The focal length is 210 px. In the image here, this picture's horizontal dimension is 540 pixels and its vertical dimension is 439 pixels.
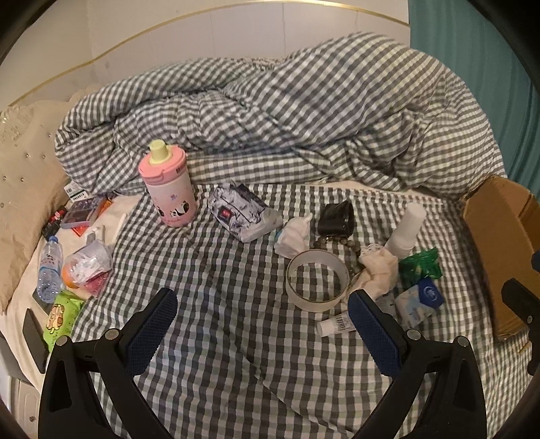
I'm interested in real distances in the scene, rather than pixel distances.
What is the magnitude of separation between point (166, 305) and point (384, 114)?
426 mm

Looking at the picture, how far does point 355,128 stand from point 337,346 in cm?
35.5

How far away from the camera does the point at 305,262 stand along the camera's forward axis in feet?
0.975

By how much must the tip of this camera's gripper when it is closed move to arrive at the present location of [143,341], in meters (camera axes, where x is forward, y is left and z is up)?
(-0.062, 0.049, -0.011)

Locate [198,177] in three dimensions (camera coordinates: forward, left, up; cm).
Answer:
(40.4, 13.0, 11.1)

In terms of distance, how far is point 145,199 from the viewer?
413 mm

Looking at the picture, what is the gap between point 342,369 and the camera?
7.70 inches

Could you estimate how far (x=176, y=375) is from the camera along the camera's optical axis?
0.201 meters

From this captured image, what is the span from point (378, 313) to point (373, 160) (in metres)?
0.402

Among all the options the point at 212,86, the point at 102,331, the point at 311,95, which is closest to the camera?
the point at 102,331

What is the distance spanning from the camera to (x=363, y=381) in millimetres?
179

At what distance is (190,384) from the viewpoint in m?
0.191

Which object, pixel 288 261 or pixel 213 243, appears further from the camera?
pixel 213 243

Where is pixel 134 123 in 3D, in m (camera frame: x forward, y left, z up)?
(0.358, 0.288, 0.244)

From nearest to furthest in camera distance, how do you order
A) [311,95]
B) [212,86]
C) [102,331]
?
[102,331] → [311,95] → [212,86]

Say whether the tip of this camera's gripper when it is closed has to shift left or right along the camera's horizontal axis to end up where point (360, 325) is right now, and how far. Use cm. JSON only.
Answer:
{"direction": "right", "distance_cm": 4.9}

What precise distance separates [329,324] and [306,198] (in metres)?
0.237

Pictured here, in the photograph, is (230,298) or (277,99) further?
(277,99)

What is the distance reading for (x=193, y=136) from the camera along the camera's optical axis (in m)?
0.356

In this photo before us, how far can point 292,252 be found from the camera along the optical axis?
0.963 feet

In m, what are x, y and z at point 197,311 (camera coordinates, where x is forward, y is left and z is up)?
(0.255, 0.087, -0.108)

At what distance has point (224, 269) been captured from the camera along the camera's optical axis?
0.982 ft

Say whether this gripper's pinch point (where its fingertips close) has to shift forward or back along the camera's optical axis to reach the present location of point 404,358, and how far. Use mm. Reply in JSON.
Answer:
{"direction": "back", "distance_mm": 78}

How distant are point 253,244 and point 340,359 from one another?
0.212m

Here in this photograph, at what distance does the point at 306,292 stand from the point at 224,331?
0.119 meters

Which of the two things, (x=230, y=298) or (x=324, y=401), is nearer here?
(x=324, y=401)

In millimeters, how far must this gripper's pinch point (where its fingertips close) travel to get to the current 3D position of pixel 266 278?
160
